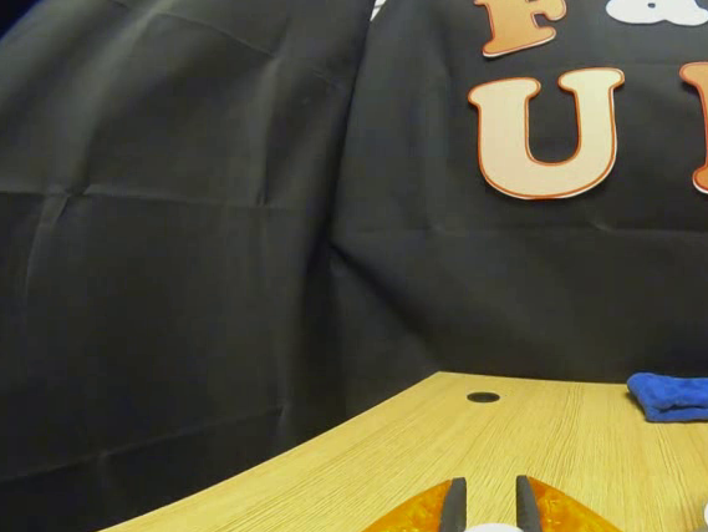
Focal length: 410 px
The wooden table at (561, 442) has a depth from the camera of four hundred twenty-two millimetres.
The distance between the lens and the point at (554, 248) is six hundred eighty-nine millimetres.
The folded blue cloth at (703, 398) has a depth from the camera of three hundred ninety-three millimetres.
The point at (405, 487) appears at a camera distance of three hundred fifty-six millimetres.
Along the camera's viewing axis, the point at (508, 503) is three hundred two millimetres out.
